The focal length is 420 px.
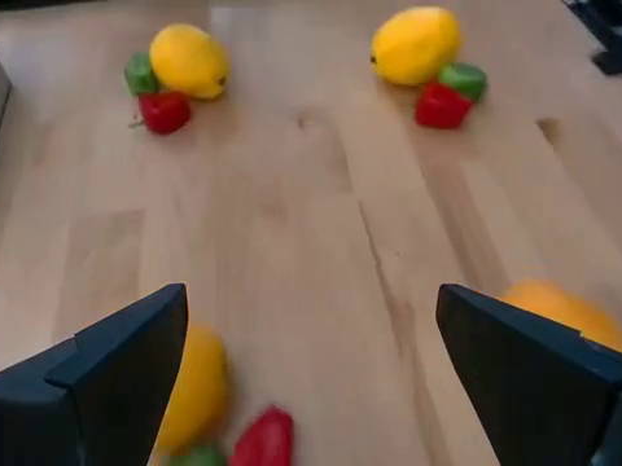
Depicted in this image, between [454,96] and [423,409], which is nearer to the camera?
[423,409]

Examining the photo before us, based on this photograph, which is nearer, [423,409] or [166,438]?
[166,438]

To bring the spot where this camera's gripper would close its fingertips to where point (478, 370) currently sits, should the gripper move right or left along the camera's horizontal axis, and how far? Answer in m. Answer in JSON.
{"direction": "right", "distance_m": 0.035}

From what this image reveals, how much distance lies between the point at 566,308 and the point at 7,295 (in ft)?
0.963

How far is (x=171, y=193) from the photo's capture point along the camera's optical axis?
0.280 metres

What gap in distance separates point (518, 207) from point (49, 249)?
0.977 ft

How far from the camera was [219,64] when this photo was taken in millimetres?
310

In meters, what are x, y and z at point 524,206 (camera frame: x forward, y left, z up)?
(0.273, -0.132, 0.017)

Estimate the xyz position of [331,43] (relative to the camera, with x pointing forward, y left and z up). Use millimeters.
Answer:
(376, -17, 168)

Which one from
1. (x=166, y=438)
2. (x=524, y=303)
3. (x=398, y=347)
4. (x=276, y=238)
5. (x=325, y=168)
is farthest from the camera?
(x=325, y=168)

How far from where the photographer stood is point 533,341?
7.7 centimetres

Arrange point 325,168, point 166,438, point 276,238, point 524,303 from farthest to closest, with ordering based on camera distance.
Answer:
1. point 325,168
2. point 276,238
3. point 524,303
4. point 166,438

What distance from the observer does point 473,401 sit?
99 mm

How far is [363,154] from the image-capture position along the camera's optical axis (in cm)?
29.9

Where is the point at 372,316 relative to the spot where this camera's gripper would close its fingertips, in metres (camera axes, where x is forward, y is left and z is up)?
(0.121, -0.032, -0.025)

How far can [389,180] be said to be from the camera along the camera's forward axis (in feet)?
0.936

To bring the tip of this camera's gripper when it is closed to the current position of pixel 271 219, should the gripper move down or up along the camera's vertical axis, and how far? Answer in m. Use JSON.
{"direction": "up", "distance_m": 0.029}

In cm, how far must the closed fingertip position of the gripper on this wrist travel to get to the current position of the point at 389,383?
12.1

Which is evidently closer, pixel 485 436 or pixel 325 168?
pixel 485 436

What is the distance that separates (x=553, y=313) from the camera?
0.596 feet

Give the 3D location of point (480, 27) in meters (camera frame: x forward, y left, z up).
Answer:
(0.387, -0.150, 0.183)

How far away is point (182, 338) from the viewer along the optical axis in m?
0.099

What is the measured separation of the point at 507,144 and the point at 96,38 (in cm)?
37.4

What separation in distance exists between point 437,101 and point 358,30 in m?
0.136

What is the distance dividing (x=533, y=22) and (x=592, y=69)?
7.4 centimetres

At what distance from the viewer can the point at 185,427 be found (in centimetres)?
16.8

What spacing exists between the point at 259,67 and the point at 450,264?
9.00 inches
